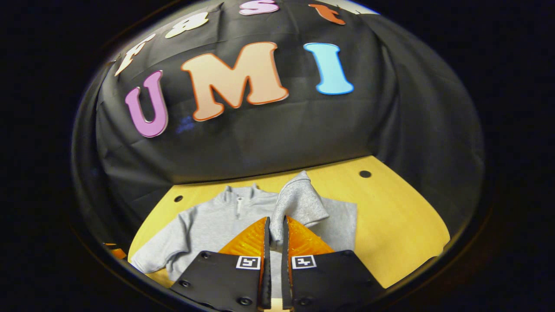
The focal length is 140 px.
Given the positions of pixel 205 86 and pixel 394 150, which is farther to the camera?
pixel 394 150

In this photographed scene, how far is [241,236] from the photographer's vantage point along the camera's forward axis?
0.097 meters

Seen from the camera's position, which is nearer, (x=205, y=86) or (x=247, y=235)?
(x=247, y=235)

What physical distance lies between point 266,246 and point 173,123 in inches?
25.05

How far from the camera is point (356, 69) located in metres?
0.473

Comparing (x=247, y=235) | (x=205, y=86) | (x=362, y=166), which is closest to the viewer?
(x=247, y=235)

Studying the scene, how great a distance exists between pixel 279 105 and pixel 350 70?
0.427 metres

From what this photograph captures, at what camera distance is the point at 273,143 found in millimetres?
557

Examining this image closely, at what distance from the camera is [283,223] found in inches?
5.15

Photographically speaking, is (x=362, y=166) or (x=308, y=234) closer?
(x=308, y=234)

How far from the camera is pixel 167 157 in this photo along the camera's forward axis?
0.513 m

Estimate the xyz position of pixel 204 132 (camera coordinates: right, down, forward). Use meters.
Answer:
(-0.311, -0.128, 0.519)

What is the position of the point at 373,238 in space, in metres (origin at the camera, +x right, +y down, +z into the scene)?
(0.215, 0.202, 0.211)

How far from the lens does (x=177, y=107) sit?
432 millimetres

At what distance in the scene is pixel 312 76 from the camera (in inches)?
18.90

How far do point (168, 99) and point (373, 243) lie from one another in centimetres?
87.8

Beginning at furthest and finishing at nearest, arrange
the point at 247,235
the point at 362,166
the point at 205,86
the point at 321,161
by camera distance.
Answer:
the point at 321,161
the point at 362,166
the point at 205,86
the point at 247,235

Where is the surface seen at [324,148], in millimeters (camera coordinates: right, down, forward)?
(211, -55, 601)

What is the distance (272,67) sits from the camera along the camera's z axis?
0.444 metres

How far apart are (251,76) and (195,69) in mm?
253

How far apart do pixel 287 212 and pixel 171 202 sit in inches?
22.05

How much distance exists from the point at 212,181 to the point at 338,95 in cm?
73.9

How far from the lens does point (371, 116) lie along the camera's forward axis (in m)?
0.572
